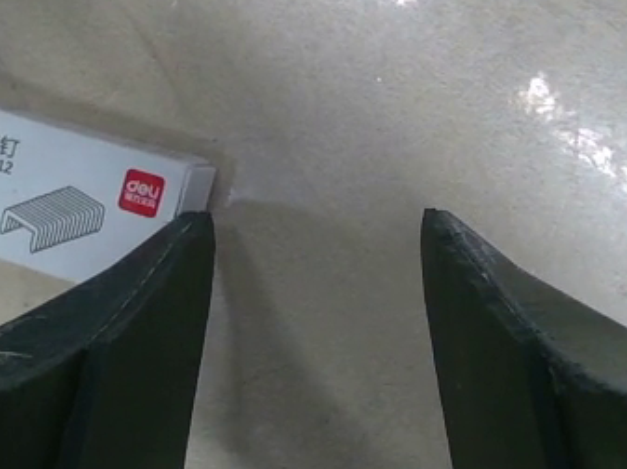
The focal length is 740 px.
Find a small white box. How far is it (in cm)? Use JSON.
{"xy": [51, 198], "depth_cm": 15.0}
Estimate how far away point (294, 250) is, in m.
0.157
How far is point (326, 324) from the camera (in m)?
0.156
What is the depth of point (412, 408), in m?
0.153
